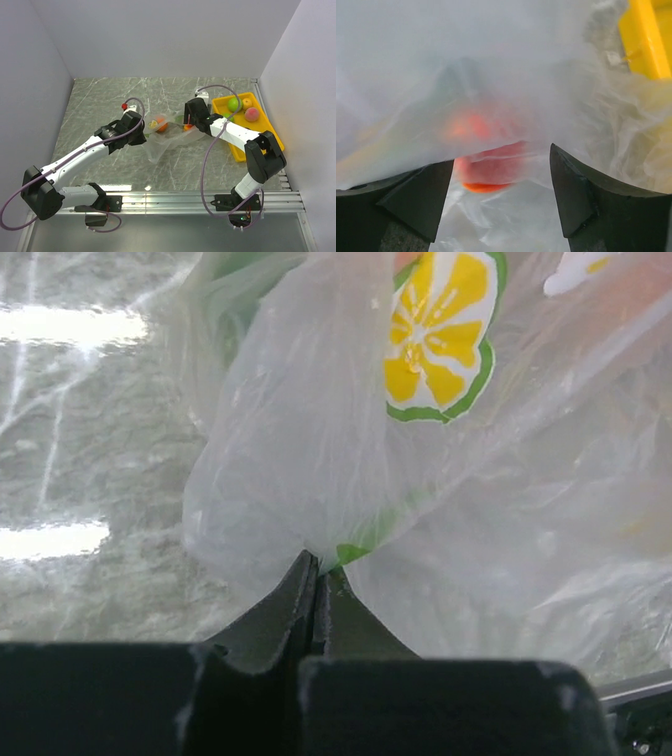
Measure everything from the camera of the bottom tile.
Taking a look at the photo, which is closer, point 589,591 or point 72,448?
point 72,448

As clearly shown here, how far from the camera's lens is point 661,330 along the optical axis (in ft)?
1.103

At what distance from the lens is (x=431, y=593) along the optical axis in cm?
32.9

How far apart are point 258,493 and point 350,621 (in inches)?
7.18

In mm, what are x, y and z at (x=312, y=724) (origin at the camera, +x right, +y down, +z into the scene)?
(-2, 14, 31)

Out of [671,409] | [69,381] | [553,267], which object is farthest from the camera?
[671,409]

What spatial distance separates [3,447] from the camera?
23.4 cm

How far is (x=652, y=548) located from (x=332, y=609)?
386 mm

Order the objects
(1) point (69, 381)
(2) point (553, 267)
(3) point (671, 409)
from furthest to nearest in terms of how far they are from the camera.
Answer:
(3) point (671, 409) → (2) point (553, 267) → (1) point (69, 381)

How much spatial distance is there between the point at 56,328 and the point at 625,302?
0.343 m

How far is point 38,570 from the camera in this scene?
0.251 meters

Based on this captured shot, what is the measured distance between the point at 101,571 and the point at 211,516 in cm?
6.5

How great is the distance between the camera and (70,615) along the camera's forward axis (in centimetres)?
26.1

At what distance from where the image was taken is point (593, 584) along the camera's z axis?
375 millimetres

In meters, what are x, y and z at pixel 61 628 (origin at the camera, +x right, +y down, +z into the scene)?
(-0.148, 0.067, 0.261)

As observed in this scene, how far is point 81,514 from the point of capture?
25.1cm

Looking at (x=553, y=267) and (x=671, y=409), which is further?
(x=671, y=409)

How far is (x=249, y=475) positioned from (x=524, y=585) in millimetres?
220

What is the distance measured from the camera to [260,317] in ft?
0.813

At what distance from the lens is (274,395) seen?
257mm

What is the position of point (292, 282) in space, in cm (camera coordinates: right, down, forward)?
(-2.2, -11.1, 24.2)

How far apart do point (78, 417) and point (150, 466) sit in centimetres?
4.1

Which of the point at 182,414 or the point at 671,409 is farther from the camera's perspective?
the point at 671,409
